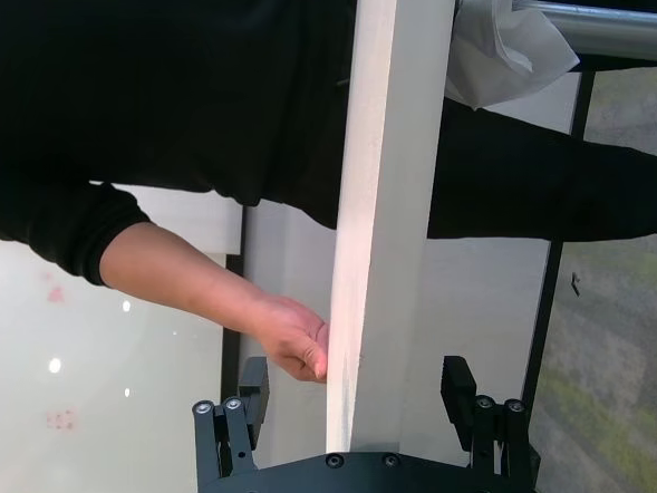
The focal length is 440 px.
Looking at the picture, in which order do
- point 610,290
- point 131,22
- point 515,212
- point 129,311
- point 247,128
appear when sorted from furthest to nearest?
point 129,311 > point 610,290 > point 515,212 > point 247,128 > point 131,22

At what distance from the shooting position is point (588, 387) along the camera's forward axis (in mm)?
1195

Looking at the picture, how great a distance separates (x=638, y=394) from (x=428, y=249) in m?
0.645

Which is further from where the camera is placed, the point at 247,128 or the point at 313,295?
the point at 313,295

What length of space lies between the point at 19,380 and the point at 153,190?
2.461 feet

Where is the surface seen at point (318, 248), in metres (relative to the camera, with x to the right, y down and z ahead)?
(-0.031, 0.006, 1.342)

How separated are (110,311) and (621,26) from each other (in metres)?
1.402

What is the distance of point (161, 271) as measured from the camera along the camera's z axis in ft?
1.613

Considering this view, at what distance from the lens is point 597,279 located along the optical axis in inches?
47.56

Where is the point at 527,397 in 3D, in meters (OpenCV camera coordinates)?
(0.678, 0.516, 1.472)

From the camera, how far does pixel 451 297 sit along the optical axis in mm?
1402

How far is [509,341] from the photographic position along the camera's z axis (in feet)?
4.746

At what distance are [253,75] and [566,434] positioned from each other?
134.1 cm

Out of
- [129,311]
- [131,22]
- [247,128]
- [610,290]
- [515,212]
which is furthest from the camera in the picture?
[129,311]

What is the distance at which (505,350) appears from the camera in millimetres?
1451

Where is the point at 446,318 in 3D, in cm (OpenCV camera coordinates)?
(38.4, 23.4, 141.4)

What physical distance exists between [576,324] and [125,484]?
1546 millimetres

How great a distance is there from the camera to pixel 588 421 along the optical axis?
1.182 meters

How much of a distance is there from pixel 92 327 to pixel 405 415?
1.055 metres

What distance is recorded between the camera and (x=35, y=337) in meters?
1.327

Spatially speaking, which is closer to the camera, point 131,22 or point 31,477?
point 131,22

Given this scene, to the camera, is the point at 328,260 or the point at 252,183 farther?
the point at 328,260

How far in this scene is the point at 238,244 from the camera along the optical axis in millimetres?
1302
